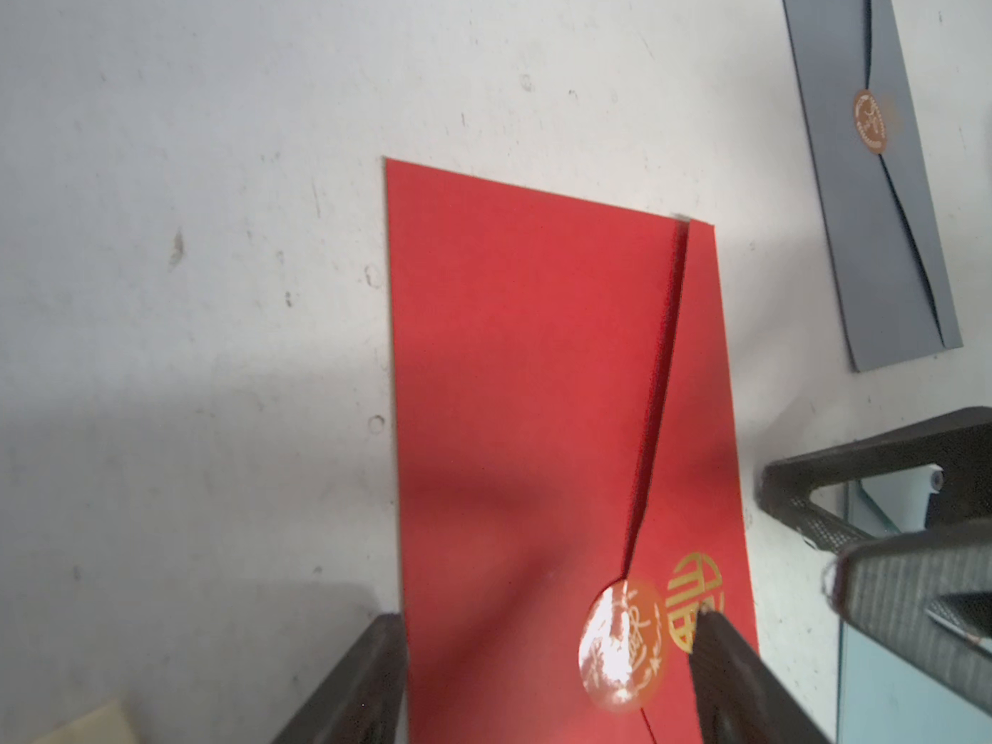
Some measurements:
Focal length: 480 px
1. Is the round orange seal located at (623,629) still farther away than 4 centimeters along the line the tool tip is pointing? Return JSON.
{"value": false}
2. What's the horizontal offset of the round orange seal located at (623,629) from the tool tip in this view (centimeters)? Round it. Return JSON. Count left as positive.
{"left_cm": -3}
